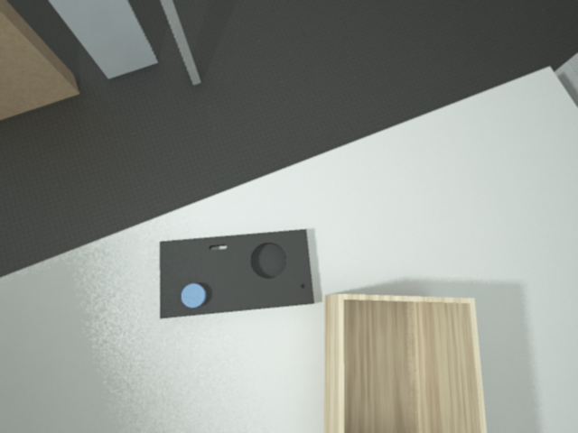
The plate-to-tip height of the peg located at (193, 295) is 0.8 cm.
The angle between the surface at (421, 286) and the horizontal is 0°.
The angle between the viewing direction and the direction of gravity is 14°.
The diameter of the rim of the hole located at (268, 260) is 4.0 cm.
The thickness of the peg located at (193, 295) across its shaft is 2.4 cm.
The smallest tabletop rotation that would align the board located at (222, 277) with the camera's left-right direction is 5°.
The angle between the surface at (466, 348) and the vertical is 0°.
